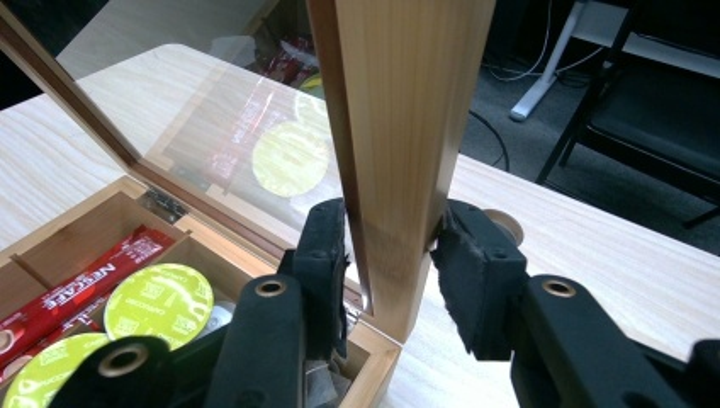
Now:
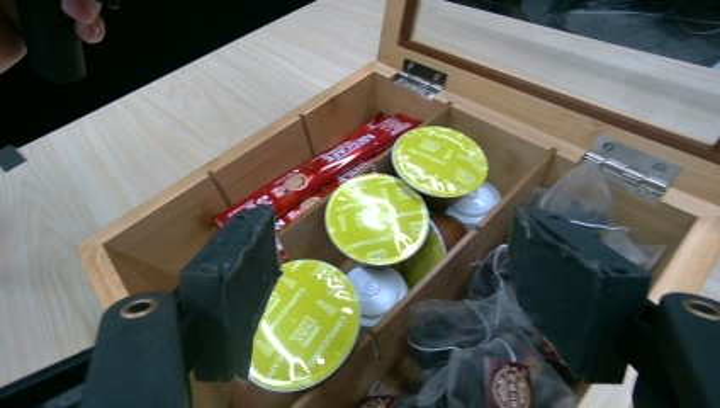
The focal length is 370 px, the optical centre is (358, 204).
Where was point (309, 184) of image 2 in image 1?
[17, 342]
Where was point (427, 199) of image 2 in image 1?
hidden
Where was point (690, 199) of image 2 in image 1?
[368, 334]
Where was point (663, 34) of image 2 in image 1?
[479, 79]
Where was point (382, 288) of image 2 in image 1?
out of view
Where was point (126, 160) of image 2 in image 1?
out of view
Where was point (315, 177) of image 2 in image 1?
[26, 332]
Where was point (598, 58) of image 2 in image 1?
hidden
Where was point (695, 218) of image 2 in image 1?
[369, 354]
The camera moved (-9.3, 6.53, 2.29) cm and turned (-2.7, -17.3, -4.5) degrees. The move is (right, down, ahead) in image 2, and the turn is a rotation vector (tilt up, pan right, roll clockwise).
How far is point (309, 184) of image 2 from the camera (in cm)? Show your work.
In image 1: (17, 342)
Lens distortion: small
With the camera's turn undone = (17, 342) rotated by (2.7, 17.3, 4.5) degrees = (179, 281)
Shift in x = 179 − 309 = -130 px
Pixels from centre = 179 − 358 = -179 px
Depth = (focal length × move right − pixels from centre × move ahead) ÷ shift = (370 × (-9.3) − (-179) × 2.29) ÷ (-130) = (-3441 − (-409.91)) ÷ (-130) = -3031.09 ÷ (-130) = 23.3 cm
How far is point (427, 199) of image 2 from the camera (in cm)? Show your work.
In image 1: hidden, so can't triangulate
Depth by eye ≈ 19.9 cm
